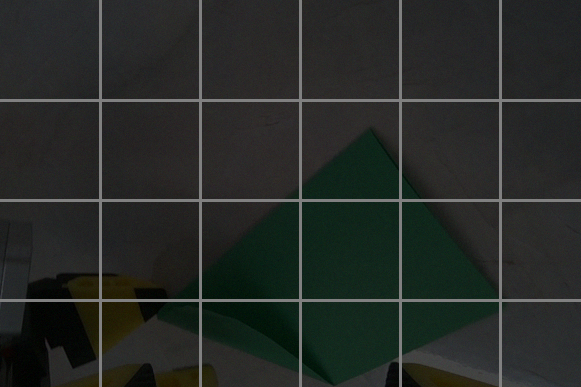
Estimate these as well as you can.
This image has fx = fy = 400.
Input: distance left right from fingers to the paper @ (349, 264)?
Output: Close to 4.0 cm to the right.
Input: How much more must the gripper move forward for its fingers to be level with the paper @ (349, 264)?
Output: 10.1 cm in the pointing direction.
